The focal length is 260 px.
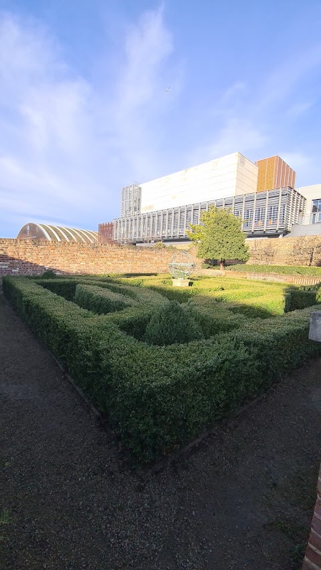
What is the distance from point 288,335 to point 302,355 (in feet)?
2.94

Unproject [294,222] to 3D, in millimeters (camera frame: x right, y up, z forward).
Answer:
(15064, 6988, 29562)

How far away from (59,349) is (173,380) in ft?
7.42

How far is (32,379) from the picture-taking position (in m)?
3.82

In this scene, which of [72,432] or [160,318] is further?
[160,318]

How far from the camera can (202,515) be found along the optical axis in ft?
6.17

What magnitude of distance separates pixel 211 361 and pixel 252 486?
3.35 ft

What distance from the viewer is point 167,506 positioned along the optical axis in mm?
1929

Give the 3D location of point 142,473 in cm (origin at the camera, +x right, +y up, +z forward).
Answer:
(-15, -159, 222)

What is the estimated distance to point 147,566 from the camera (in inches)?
61.4

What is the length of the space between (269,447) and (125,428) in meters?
1.45

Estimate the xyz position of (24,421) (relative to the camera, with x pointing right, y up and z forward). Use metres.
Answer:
(-1.50, -1.50, 2.90)

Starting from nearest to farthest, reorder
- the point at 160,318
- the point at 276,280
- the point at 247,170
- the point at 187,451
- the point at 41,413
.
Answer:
the point at 187,451
the point at 41,413
the point at 160,318
the point at 276,280
the point at 247,170

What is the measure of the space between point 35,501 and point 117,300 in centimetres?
373

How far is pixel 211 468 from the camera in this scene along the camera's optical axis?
7.52ft

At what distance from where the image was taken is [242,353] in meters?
2.79

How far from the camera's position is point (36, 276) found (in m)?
11.3

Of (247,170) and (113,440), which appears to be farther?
(247,170)

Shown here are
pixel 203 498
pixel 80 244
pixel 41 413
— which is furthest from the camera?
pixel 80 244

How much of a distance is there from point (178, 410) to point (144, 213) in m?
44.3

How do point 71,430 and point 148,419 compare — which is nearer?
point 148,419

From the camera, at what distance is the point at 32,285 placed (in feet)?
25.9

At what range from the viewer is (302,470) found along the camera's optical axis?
2.31m
